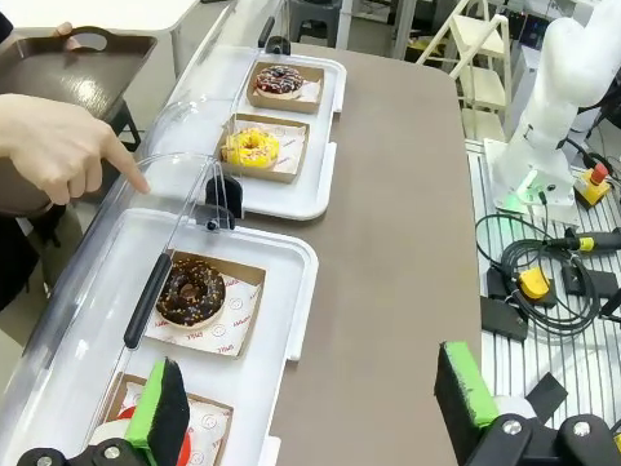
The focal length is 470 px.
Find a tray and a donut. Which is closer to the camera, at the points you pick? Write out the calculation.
Tray: at (88, 76), depth ≈ 66.0 cm
Donut: at (191, 298), depth ≈ 58.1 cm
Comparison: 58.1 < 66.0
Closer: donut
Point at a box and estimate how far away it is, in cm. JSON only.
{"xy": [313, 74], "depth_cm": 92.0}
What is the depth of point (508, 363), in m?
0.717
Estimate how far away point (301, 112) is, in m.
0.865
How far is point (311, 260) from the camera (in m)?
0.633
